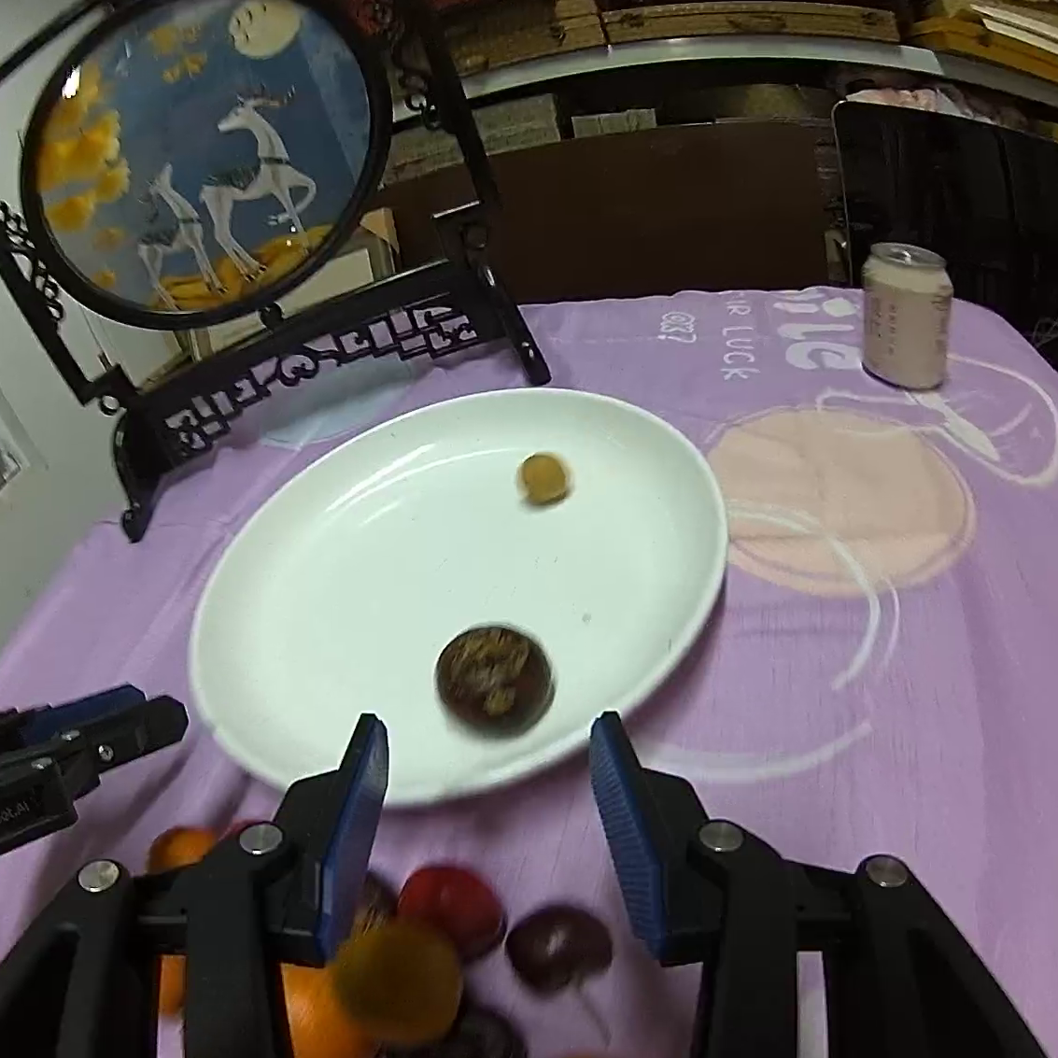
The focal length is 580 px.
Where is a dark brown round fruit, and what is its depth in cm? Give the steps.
Location: (495, 682)
Edge pixels: (438, 690), (551, 672)
Size in pixels = sqrt((551 - 438)^2 + (690 - 672)^2) = 114 px
Actual size ≈ 4.1 cm
Depth = focal length * actual size / size in pixels = 580 * 4.1 / 114 = 20.9 cm
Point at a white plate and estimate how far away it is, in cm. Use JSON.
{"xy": [362, 582], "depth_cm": 29.5}
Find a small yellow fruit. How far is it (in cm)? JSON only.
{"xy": [546, 479], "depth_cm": 28.9}
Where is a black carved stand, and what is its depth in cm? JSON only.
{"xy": [204, 152], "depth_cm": 29.7}
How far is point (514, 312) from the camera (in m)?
0.409
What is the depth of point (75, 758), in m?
0.138
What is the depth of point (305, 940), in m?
0.063
